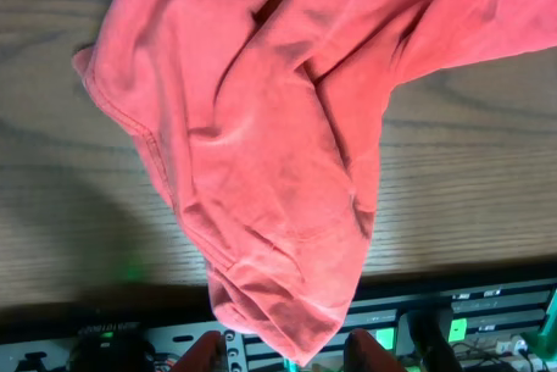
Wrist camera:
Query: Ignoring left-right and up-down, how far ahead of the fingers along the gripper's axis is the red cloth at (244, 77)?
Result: 6.6 inches
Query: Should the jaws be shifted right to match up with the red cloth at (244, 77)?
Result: no
